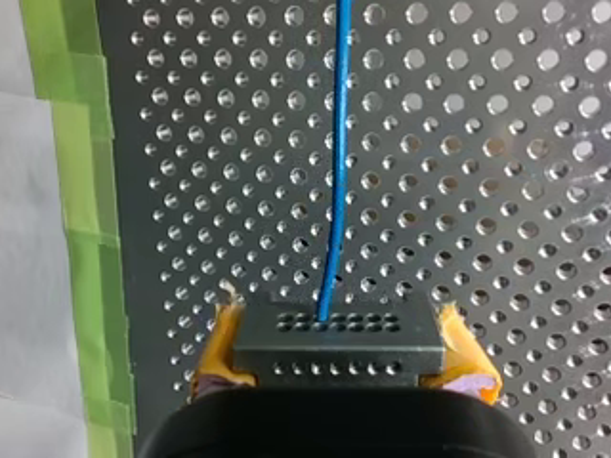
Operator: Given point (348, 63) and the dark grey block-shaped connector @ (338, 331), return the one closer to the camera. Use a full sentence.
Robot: Of point (348, 63) and the dark grey block-shaped connector @ (338, 331), the shallower in depth is the dark grey block-shaped connector @ (338, 331).
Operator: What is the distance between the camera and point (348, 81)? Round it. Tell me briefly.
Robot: The distance from the camera to point (348, 81) is 29 cm.
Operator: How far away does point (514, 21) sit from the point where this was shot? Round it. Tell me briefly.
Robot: The range from the camera to point (514, 21) is 26 cm.
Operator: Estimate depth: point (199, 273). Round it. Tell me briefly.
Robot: The camera is separated from point (199, 273) by 36 cm.
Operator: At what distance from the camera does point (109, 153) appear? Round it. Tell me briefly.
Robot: In camera coordinates, point (109, 153) has a depth of 35 cm.
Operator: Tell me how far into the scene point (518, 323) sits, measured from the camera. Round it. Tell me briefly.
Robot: The range from the camera to point (518, 323) is 30 cm.
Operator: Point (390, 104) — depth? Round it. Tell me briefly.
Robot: In camera coordinates, point (390, 104) has a depth of 29 cm.
